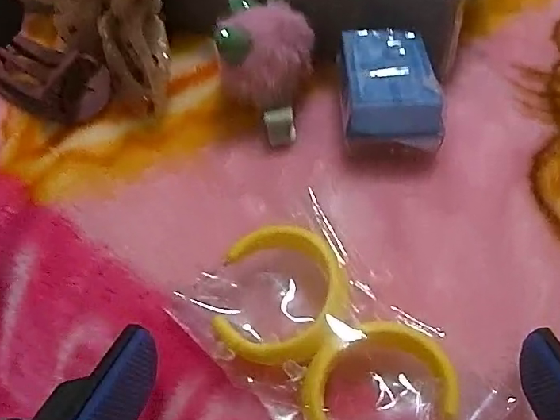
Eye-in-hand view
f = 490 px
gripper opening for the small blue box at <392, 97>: 3 cm
